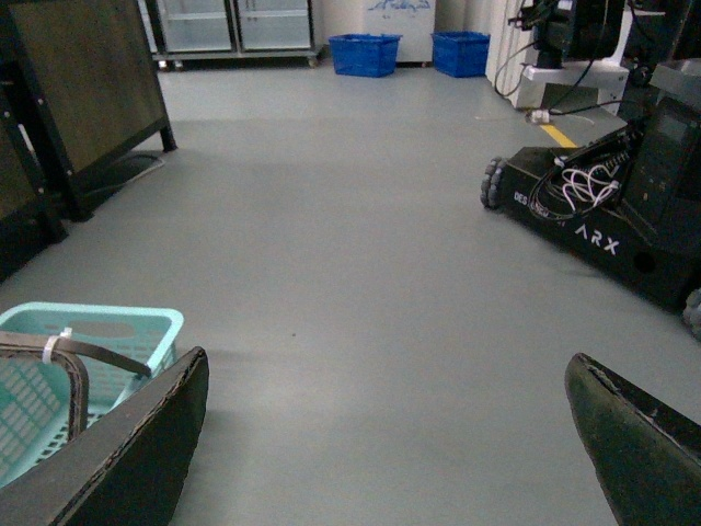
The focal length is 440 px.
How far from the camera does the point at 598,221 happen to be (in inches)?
40.08

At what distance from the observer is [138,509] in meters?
0.073

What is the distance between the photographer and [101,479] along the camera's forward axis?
6.3 cm

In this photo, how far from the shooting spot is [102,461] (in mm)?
65

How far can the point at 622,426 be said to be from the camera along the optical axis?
0.080 meters

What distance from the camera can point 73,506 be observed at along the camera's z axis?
0.058 meters

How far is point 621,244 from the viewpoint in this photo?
0.973 meters

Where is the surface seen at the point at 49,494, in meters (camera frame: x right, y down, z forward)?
(-0.041, 0.031, 0.059)

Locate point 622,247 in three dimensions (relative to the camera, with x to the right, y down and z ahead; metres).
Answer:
(0.612, -0.048, 0.974)

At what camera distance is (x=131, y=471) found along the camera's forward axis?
7.0cm

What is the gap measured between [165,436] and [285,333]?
83.1 cm

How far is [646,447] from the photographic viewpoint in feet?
0.246

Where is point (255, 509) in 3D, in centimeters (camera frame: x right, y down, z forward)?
(-13.5, 34.1, 61.2)
